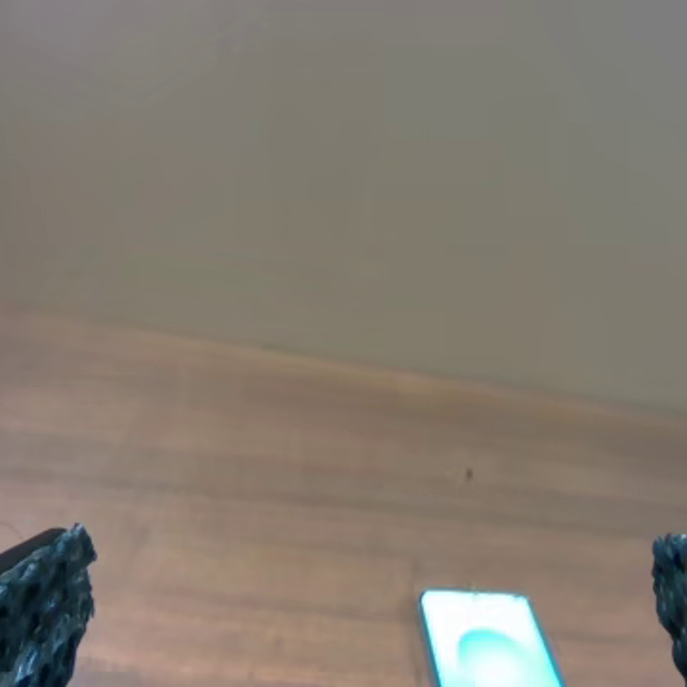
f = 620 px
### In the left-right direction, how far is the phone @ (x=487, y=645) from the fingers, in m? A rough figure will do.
0.06 metres to the right.

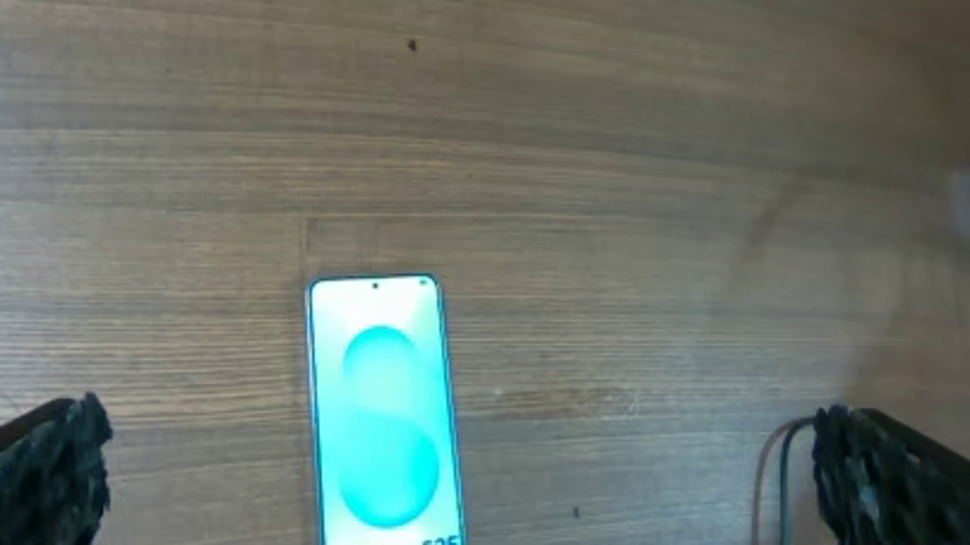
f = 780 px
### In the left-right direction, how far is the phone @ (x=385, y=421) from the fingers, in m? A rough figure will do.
0.04 metres to the left.

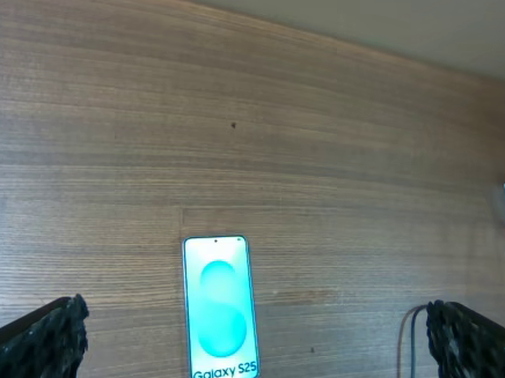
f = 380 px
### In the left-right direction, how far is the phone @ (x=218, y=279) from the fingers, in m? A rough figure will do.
0.05 metres to the left.

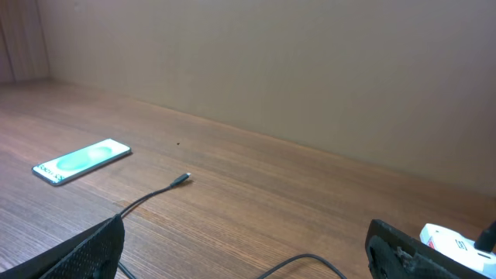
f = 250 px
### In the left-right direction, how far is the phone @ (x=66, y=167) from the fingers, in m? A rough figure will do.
0.30 metres to the left.

